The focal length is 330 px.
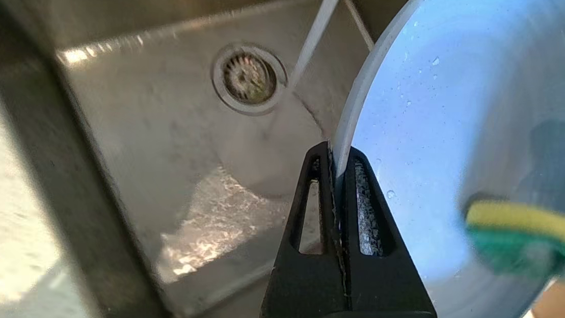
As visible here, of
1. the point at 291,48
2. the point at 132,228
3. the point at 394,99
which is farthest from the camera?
the point at 291,48

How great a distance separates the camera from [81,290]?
0.710 ft

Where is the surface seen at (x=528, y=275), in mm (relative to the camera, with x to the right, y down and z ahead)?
(152, 73, 194)

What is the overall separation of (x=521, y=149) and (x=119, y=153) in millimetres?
432

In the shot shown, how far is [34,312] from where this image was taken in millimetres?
205

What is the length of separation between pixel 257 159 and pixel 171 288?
0.674 ft

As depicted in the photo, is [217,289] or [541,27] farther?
[217,289]

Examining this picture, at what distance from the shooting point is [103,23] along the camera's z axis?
1.399 ft

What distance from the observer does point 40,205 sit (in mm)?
222

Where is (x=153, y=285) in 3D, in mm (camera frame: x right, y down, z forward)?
(-159, 156, 411)

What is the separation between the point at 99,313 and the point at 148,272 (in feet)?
0.680

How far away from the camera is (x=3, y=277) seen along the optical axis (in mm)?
205

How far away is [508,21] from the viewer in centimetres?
15.6

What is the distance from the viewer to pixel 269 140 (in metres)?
0.506

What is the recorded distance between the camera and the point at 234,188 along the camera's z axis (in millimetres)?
472

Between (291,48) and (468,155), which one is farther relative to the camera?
(291,48)

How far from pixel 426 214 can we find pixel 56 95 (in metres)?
0.413

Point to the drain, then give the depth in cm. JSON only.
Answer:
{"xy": [249, 77], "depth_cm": 52.3}
